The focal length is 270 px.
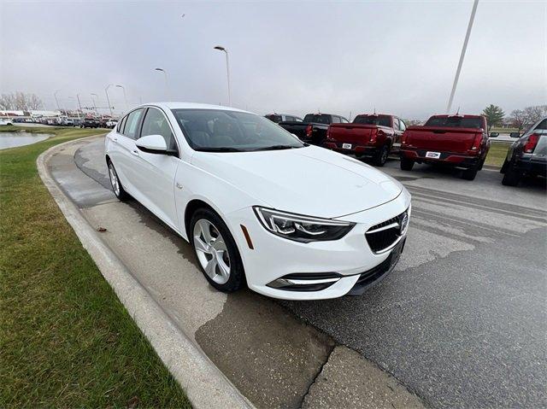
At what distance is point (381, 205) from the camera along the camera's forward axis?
196cm

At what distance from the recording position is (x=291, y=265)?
1749 mm

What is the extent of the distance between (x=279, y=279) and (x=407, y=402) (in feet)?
3.29

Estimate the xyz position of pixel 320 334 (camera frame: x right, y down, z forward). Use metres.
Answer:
(0.35, 0.96, 1.98)

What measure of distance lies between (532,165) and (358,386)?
6972 mm

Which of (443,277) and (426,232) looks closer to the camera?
(443,277)

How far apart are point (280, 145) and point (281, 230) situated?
1.54 m

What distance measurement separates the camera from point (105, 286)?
86.8 inches

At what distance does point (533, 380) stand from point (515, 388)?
16 cm

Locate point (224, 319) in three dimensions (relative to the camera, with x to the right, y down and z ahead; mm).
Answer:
(-383, 900, 2082)

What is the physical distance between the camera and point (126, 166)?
390cm

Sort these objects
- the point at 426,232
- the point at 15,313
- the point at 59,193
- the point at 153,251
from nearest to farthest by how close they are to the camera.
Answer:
the point at 15,313
the point at 153,251
the point at 426,232
the point at 59,193

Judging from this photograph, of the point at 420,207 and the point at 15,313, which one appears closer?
the point at 15,313

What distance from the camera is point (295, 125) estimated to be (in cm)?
1155

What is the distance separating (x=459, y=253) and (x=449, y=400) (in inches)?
84.7

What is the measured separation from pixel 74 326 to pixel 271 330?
135 cm

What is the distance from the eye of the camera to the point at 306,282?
178 cm

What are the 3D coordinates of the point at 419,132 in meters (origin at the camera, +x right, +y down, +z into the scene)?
(3.90, -1.92, 7.15)

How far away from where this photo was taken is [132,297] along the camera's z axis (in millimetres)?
2141

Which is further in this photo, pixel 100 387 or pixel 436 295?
pixel 436 295

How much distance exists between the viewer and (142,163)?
3.24 meters

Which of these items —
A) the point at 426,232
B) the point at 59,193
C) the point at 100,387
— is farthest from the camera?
the point at 59,193

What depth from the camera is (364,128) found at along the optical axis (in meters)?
8.16
